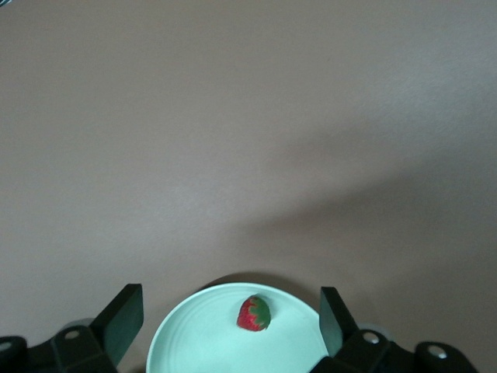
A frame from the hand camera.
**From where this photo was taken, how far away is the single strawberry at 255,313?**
0.277 m, roughly.

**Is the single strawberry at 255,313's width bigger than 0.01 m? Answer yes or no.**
yes

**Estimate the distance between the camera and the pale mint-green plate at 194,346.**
0.313 m.

